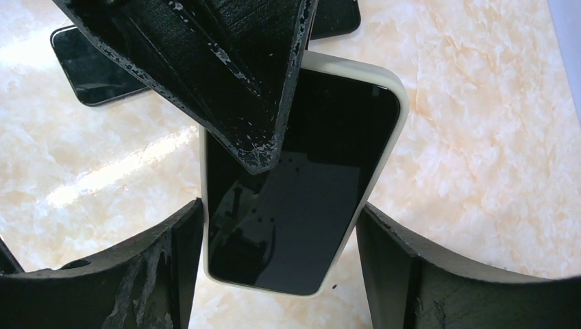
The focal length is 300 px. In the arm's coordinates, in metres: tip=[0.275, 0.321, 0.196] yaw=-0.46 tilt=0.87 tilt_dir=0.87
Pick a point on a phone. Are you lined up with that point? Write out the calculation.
Phone: at (283, 212)
Going straight down, the gripper lands at: (282, 207)
Offset right in the picture: about -0.003 m
Offset up in the picture: about 0.000 m
Picture right, in the arm's axes = (cos(yaw), sin(yaw)) = (cos(-0.46), sin(-0.46)) = (0.896, -0.444)
Picture up, in the arm's axes = (-sin(yaw), cos(yaw)) = (0.444, 0.896)
Move = offset right * picture right + offset up * picture up = -0.003 * (0.896, -0.444) + 0.000 * (0.444, 0.896) = (-0.003, 0.001) m
Target = tip + move = (0.275, 0.321) + (-0.003, 0.001) = (0.272, 0.322) m
Length of the move = sqrt((-0.003)^2 + 0.001^2) = 0.003 m
Lined up (within 0.02 m)? 0.003 < 0.02, so yes
